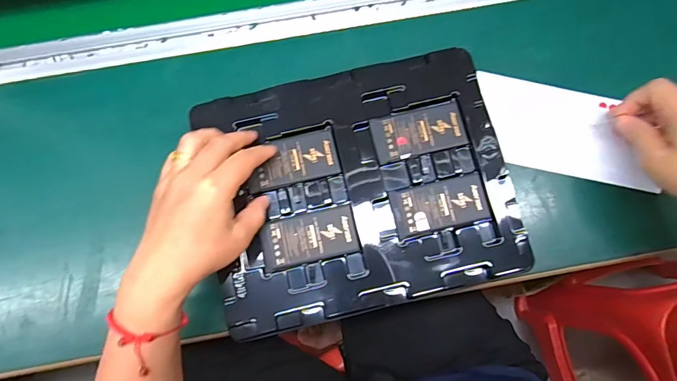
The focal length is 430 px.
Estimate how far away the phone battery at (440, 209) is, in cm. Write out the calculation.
Opposite edges: (394, 217), (486, 195)
True size ≈ 8.7 cm
Size in the image = √((486 - 394)² + (217 - 195)²) = 95 px
Depth = focal length × true size / size in the image = 430 × 8.7 / 95 = 39.4 cm
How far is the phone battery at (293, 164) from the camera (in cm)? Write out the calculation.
Opposite edges: (246, 184), (338, 161)
True size ≈ 8.9 cm
Size in the image = √((338 - 246)² + (184 - 161)²) = 95 px
Depth = focal length × true size / size in the image = 430 × 8.9 / 95 = 40.3 cm
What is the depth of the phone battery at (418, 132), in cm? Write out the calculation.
Opposite edges: (373, 143), (462, 121)
True size ≈ 8.6 cm
Size in the image = √((462 - 373)² + (143 - 121)²) = 92 px
Depth = focal length × true size / size in the image = 430 × 8.6 / 92 = 40.2 cm
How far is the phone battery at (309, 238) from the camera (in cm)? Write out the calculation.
Opposite edges: (262, 249), (355, 226)
True size ≈ 8.6 cm
Size in the image = √((355 - 262)² + (249 - 226)²) = 96 px
Depth = focal length × true size / size in the image = 430 × 8.6 / 96 = 38.5 cm
